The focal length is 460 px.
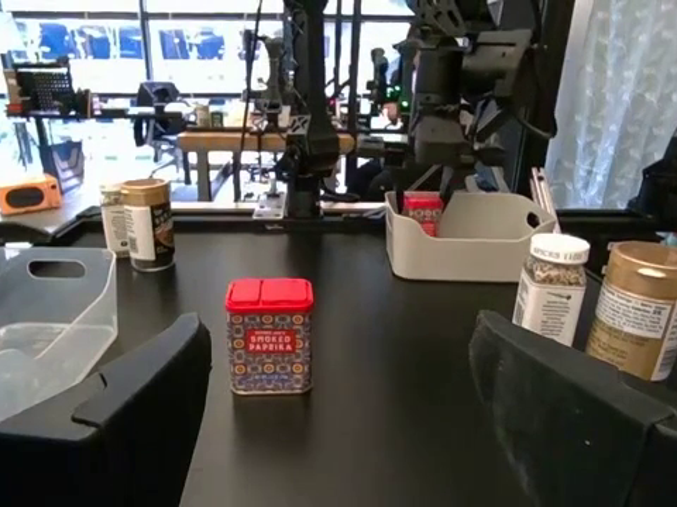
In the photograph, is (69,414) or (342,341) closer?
(69,414)

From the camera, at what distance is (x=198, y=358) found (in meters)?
0.09

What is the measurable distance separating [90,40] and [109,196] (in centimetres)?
300.8

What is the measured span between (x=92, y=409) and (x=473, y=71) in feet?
1.71

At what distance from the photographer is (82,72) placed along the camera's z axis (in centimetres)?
294.2

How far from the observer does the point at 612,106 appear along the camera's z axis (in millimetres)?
2223

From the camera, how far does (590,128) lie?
232.9cm

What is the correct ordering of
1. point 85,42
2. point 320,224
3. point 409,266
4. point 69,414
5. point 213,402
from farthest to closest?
point 85,42 > point 320,224 > point 409,266 > point 213,402 > point 69,414

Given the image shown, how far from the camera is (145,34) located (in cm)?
291.0

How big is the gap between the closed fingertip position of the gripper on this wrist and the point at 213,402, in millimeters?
245

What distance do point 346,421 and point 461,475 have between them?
0.08m

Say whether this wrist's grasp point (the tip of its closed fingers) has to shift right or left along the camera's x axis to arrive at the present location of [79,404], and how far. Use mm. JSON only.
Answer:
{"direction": "left", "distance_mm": 36}

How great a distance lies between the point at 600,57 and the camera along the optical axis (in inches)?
88.27

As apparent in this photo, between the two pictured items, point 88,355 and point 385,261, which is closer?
point 88,355

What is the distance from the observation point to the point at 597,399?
7.0cm

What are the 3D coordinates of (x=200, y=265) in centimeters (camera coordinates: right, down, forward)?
(-16.4, 1.5, 53.2)

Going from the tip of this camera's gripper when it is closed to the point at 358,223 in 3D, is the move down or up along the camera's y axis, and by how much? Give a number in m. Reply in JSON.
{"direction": "up", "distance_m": 0.066}

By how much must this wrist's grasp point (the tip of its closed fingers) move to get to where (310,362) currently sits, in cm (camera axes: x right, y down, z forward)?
(-2.3, 6.8, 26.0)

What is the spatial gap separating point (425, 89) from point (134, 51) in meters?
3.07

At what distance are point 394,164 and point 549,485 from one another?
53.2 centimetres

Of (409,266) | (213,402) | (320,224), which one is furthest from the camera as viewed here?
(320,224)

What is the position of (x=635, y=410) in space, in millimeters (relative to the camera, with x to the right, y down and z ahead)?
(40, 22, 66)

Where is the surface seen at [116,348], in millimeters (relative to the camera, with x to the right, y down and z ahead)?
(-194, 83, 381)

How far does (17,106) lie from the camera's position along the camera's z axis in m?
2.48

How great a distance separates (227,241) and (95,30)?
10.010ft

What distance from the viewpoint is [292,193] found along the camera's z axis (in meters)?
0.71

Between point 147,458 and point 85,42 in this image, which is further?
point 85,42
